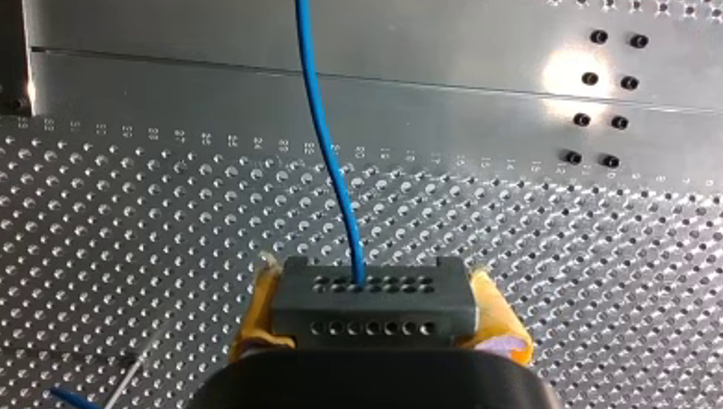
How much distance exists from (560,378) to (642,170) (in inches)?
7.72

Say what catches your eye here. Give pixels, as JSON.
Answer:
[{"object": "blue cable", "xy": [318, 116]}, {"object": "dark grey connector", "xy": [374, 289]}]

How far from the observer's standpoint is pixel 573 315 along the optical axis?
48.1 centimetres

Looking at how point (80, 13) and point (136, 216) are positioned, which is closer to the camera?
point (80, 13)

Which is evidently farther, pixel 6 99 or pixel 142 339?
pixel 142 339

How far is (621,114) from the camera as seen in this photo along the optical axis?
430 mm

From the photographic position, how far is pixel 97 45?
415 millimetres

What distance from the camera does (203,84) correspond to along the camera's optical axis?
0.424m

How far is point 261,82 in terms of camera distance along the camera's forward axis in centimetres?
42.3

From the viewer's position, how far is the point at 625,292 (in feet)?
1.558

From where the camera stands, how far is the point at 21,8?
1.325ft

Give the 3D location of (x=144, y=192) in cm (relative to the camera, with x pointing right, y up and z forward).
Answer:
(-17.3, 1.0, 44.8)

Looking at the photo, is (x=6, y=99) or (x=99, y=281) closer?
(x=6, y=99)

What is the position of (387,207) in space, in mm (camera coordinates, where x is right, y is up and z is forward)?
(21, -2, 452)

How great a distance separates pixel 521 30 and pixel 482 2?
0.116ft

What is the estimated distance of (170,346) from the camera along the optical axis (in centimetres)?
48.9

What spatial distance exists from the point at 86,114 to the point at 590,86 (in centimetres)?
38.2

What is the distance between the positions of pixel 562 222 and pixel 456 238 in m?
0.087
